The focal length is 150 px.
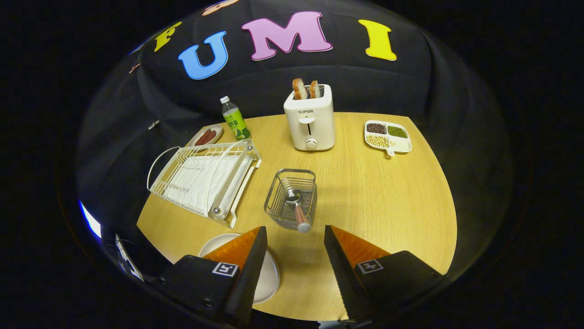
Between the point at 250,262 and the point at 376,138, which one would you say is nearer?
the point at 250,262

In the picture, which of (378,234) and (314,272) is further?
(378,234)

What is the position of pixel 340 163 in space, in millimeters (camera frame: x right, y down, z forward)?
(119, -21, 388)

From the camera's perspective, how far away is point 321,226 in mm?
281

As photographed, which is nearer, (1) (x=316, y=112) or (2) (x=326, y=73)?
(1) (x=316, y=112)

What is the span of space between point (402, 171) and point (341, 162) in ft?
0.57

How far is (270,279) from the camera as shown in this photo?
0.685ft

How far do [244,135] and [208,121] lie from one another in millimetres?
505

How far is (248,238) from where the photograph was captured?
117 millimetres

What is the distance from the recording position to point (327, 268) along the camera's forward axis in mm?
215

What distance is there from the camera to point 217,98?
63.8 cm

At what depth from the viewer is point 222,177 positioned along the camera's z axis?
419mm

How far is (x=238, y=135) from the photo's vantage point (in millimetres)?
504

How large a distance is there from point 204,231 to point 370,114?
0.75 meters

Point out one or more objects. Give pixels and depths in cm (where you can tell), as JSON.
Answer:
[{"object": "green bottle", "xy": [235, 119], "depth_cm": 45.5}, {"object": "white dish rack", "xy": [205, 181]}, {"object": "white toaster", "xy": [310, 121], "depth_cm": 33.7}, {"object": "wire basket", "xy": [292, 197]}, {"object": "white plate", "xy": [269, 278], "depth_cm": 21.0}]

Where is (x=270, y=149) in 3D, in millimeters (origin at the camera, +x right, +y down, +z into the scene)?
(-83, -78, 480)

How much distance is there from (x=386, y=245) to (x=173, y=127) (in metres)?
1.29

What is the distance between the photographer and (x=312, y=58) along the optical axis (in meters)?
0.45
